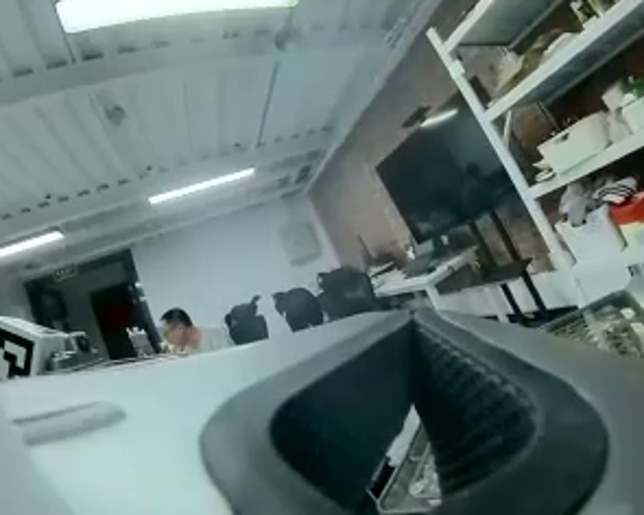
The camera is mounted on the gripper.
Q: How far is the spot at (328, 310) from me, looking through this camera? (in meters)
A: 3.034 m.
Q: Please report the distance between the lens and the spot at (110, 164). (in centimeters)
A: 320.7 cm.
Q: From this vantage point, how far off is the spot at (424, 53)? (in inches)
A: 85.9 in.
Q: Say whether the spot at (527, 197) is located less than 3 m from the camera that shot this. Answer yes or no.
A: Yes.
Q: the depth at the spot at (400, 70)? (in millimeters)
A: 2533 mm.
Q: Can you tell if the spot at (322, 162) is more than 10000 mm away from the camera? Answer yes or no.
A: No.
